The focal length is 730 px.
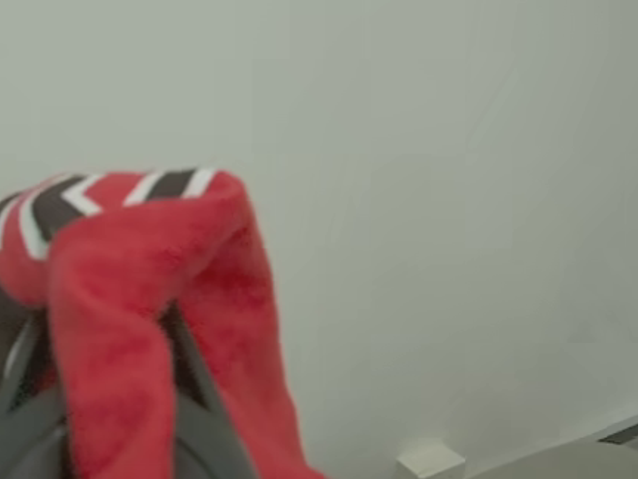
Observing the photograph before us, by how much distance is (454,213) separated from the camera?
2.710ft

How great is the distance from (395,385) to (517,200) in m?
0.241

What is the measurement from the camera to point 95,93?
0.514 meters

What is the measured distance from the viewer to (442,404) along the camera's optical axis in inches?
36.89

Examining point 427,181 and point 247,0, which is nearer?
point 247,0

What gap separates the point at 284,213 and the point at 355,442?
1.021ft

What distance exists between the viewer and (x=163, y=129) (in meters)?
0.564

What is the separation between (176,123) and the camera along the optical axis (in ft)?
1.870

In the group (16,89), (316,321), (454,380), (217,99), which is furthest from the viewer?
(454,380)

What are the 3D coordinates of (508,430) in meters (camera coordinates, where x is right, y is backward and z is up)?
(0.229, -1.049, -0.242)

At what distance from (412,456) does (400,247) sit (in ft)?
0.919

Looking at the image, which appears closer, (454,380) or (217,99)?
(217,99)

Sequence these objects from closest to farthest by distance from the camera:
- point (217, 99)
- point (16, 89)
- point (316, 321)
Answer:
1. point (16, 89)
2. point (217, 99)
3. point (316, 321)

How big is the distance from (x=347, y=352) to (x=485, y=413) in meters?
0.277

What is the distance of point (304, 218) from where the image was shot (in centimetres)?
69.9

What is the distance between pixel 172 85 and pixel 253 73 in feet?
0.249

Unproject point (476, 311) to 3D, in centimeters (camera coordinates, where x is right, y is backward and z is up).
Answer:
(16.7, -91.1, -7.9)

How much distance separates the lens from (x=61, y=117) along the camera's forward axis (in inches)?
19.80

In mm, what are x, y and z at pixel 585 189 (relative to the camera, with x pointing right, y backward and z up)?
(293, -955, 59)

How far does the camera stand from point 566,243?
970 mm

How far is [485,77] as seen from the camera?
78.0 cm

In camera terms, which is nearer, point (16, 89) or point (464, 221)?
point (16, 89)

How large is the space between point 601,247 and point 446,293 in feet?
0.847
